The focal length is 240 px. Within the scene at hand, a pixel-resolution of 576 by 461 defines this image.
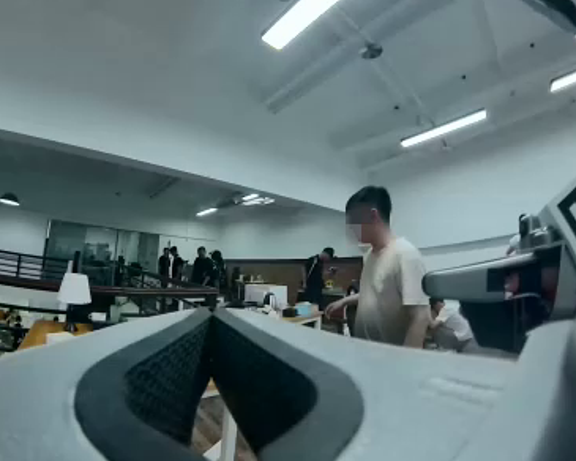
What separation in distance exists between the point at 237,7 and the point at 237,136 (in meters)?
1.49

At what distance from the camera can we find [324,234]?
5.92m

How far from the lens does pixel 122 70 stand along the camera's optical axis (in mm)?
1706

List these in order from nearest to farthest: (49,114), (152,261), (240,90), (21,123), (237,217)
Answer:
(21,123) → (49,114) → (240,90) → (152,261) → (237,217)

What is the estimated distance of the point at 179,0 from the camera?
1571 millimetres

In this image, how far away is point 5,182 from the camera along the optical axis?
3.03 m

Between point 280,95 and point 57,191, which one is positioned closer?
point 280,95

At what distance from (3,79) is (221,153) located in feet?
7.87

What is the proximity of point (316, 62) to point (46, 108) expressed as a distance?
9.653ft

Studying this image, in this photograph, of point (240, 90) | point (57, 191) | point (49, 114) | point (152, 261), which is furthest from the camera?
point (152, 261)

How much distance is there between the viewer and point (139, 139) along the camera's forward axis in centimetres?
184.2

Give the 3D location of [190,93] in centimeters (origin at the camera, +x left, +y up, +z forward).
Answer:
(106.6, 159.0, 231.0)

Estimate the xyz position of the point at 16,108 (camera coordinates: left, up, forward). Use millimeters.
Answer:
(2182, 975, 967)

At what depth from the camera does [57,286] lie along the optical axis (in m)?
1.28

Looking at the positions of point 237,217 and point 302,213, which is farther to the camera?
point 237,217

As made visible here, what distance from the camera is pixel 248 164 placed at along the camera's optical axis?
282.1cm

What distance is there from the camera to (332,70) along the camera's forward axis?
2.56 metres

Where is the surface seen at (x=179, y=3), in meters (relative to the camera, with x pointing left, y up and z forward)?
(0.951, 2.322, 1.604)

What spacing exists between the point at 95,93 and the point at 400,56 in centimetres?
350.2

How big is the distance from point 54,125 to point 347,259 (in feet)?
18.55

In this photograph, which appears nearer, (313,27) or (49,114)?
(49,114)

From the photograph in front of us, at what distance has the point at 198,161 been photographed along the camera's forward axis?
7.551 ft

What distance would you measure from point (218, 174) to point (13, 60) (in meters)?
2.46
